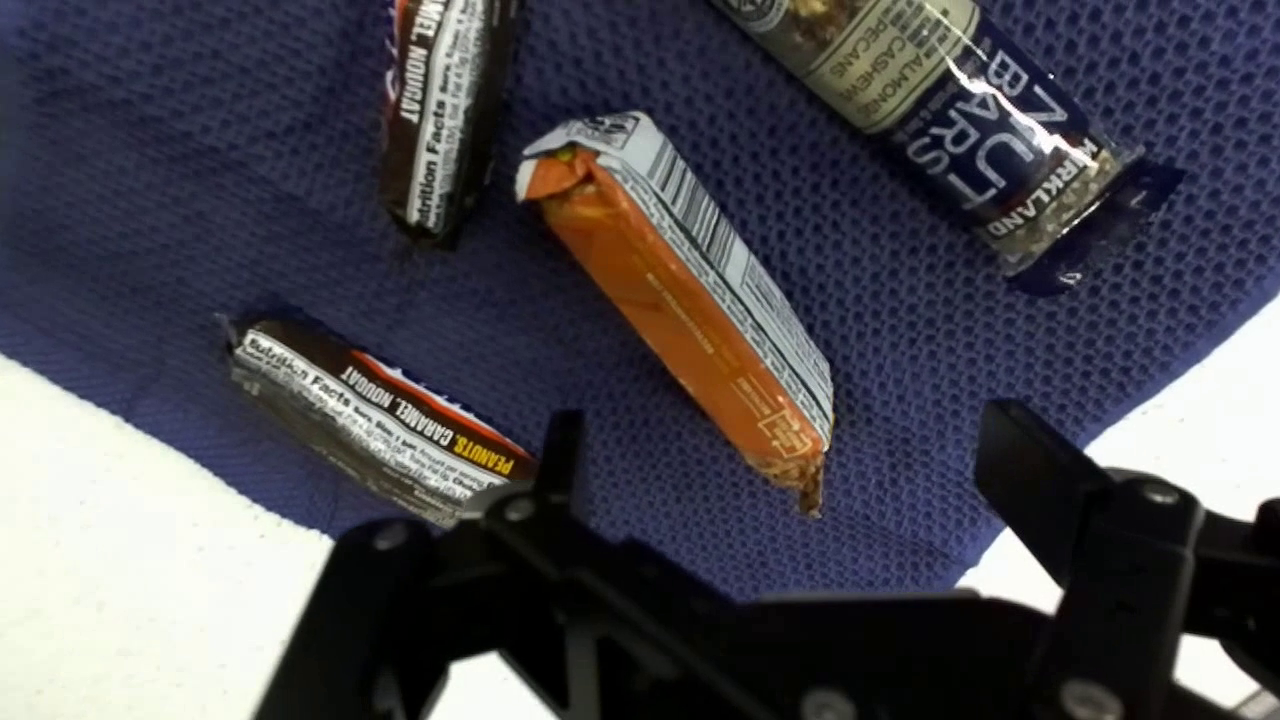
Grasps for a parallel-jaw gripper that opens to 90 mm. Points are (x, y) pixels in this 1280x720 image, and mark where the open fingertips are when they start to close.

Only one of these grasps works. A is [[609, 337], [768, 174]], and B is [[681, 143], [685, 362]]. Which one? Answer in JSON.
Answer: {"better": "A", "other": "too_narrow"}

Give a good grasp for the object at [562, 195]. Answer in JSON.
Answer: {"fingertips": [[634, 339], [793, 236]]}

